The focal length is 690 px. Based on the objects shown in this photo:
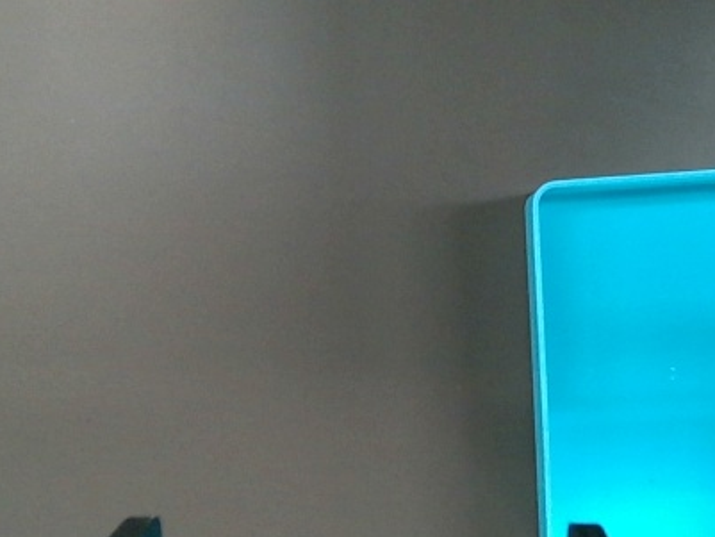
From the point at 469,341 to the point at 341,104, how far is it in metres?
0.21

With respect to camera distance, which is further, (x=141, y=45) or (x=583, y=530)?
(x=141, y=45)

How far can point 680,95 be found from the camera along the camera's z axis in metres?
0.51

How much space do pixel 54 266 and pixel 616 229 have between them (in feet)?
1.46

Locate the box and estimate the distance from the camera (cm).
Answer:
[698,373], 53.2 cm

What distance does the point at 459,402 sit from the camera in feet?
1.81

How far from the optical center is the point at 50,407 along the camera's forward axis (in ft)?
1.92

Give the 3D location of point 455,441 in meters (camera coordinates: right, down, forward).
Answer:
(0.081, 0.142, 0.557)

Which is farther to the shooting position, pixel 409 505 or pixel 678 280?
pixel 409 505

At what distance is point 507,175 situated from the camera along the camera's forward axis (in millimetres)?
526

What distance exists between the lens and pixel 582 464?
1.803 feet

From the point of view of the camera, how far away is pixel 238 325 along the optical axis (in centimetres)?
56.1

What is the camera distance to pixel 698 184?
1.690 feet

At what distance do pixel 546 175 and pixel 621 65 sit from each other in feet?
0.32

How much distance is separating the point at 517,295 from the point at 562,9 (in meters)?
0.22

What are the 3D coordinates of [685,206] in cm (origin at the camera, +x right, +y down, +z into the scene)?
(25.6, -4.9, 51.9)

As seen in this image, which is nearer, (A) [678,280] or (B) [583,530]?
(B) [583,530]

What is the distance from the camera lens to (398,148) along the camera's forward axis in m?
0.53
